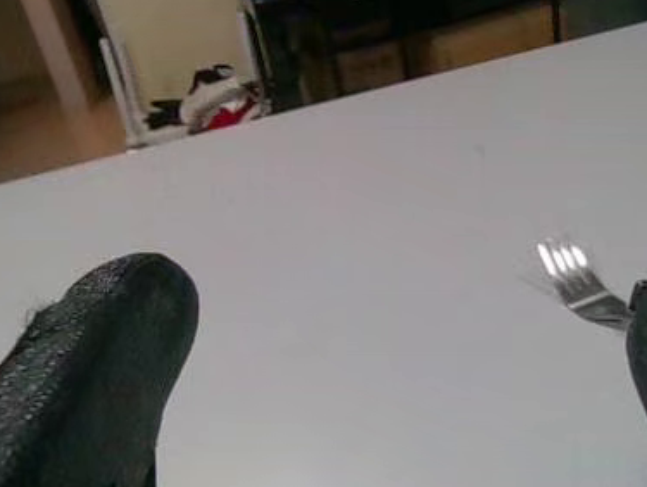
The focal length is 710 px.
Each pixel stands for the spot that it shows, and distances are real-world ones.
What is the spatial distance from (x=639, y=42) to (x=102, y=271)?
2.879ft

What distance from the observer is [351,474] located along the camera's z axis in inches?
11.90

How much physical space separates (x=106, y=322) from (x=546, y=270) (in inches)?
14.11

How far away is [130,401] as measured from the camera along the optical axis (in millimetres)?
80

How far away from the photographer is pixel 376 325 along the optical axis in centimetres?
39.3

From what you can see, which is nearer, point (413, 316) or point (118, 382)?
point (118, 382)

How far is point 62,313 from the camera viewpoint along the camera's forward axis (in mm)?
80

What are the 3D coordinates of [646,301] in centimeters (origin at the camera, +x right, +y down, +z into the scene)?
(4.6, 0.8, 9.8)

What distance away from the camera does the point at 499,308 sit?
381 millimetres

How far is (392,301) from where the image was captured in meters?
0.41

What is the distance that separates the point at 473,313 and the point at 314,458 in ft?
0.40

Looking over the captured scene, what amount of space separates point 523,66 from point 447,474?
64.6 cm

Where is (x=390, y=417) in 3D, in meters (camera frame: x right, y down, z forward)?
(0.032, 0.081, 0.328)

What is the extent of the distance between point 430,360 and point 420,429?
0.05 meters

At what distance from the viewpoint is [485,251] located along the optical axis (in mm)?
435

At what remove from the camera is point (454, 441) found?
30.5 centimetres

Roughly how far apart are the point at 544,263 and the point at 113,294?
360 millimetres

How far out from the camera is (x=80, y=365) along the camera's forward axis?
0.07 meters

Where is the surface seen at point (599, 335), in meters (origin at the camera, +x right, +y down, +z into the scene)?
(0.136, 0.046, 0.342)
